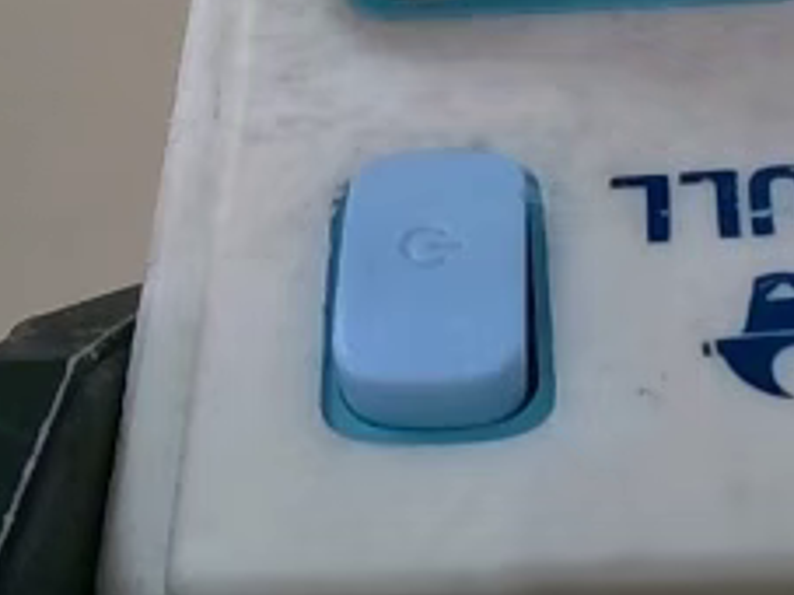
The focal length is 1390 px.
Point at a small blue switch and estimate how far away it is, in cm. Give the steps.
Location: (435, 236)
Edges: (334, 290), (529, 290)
Size in the image = 529 - 334 = 195 px
Physical size ~ 1.1 cm
Depth = focal length * physical size / size in the image = 1390 * 1.1 / 195 = 7.8 cm
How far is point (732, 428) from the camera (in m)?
0.072
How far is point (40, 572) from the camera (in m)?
0.064
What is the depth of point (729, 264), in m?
0.079
